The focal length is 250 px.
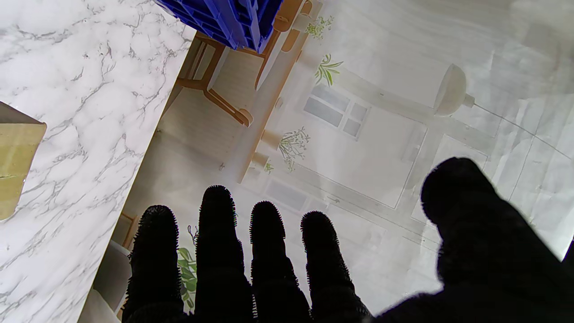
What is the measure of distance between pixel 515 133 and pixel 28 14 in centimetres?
88.1

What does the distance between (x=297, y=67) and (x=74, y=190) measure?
500 mm

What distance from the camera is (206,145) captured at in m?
0.626

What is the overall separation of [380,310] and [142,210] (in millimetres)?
602

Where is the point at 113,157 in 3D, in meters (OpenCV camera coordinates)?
(-0.258, -0.011, 0.375)

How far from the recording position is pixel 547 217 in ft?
1.927

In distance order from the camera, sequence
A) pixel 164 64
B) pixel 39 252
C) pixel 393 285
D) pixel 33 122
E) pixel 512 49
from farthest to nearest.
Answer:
pixel 512 49, pixel 393 285, pixel 164 64, pixel 39 252, pixel 33 122

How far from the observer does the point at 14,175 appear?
0.172 meters

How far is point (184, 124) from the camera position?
0.627 m

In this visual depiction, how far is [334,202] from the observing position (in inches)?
22.77

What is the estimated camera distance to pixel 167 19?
1.122ft

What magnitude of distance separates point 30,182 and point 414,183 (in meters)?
0.668

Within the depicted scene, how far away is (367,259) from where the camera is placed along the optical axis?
0.572 metres

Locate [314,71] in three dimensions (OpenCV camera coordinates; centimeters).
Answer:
(8.2, -22.8, 60.0)

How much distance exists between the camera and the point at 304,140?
58.9cm

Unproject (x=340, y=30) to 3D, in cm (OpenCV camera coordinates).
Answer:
(14.9, -33.8, 61.4)

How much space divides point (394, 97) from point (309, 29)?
0.271 m

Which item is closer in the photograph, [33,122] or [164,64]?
[33,122]

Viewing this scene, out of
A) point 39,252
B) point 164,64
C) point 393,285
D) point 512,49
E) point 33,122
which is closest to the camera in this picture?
point 33,122

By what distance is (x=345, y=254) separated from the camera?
1.872 feet

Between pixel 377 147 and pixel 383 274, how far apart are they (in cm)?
29.9

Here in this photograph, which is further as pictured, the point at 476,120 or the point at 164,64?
the point at 476,120

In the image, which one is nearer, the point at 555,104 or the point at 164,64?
the point at 164,64
